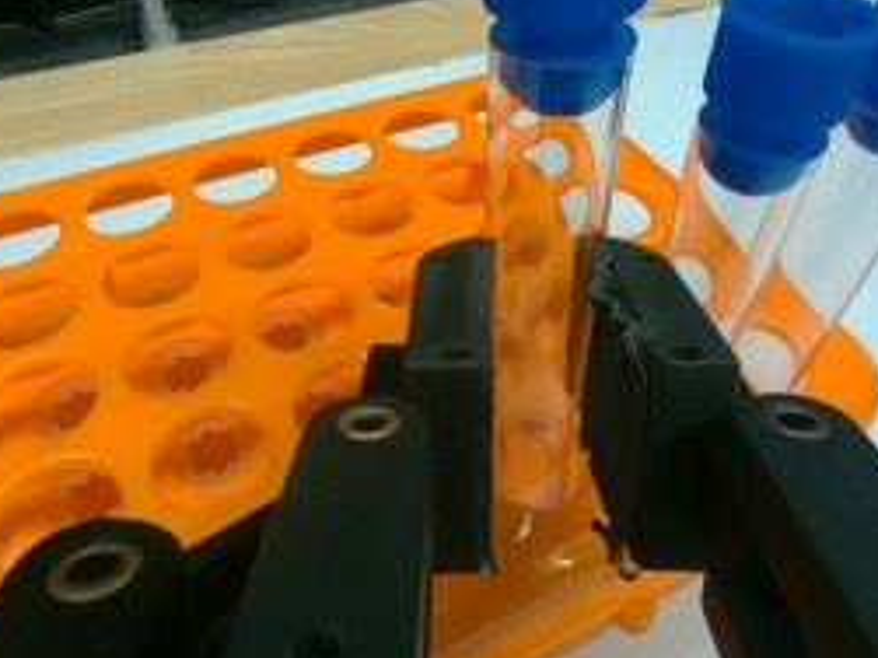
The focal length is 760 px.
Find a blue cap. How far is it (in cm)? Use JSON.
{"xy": [802, 29], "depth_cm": 7.6}
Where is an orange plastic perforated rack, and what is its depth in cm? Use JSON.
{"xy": [47, 358], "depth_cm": 12.9}
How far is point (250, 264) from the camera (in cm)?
15.0
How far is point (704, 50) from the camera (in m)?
0.32
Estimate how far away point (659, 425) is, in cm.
7.5
